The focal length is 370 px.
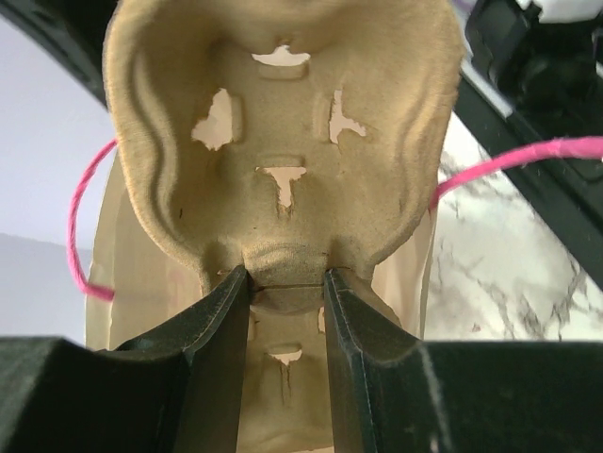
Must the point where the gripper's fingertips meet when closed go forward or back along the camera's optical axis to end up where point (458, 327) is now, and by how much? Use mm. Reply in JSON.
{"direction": "forward", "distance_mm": 230}

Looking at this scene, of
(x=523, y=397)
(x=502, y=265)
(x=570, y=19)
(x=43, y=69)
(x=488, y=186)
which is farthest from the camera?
(x=43, y=69)

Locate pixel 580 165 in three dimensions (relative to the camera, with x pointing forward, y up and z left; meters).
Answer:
(0.350, 0.063, -0.265)

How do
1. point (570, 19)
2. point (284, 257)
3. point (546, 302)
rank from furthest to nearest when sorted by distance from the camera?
point (546, 302) → point (570, 19) → point (284, 257)

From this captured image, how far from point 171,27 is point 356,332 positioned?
0.10 metres

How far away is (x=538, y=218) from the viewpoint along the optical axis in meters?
0.36

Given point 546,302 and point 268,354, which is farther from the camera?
point 546,302

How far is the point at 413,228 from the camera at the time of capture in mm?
136

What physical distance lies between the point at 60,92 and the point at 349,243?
1.804ft

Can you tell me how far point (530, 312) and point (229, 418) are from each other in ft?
1.12

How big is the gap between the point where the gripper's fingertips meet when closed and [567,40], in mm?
285

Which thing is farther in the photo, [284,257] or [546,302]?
[546,302]

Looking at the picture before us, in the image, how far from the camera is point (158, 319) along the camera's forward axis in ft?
0.64

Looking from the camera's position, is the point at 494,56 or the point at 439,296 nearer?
the point at 494,56

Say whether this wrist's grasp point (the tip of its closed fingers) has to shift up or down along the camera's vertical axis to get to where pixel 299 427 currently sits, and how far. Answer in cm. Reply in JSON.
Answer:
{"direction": "down", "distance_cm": 7.7}

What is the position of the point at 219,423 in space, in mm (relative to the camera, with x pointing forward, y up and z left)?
(88, -46, 20)

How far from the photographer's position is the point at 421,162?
0.405 feet

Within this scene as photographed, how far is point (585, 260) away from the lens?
13.05 inches

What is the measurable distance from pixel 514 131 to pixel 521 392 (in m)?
0.44

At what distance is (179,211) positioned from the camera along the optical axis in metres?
0.13

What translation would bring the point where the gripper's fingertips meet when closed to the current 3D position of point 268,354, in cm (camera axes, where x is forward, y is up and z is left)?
(0.6, -3.3, 0.9)

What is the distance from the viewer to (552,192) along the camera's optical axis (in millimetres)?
360

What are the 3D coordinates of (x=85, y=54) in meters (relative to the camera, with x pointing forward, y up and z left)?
(0.137, 0.066, 0.082)

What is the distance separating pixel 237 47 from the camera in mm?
122

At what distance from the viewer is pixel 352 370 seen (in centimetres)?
6.7

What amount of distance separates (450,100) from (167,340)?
10.3cm
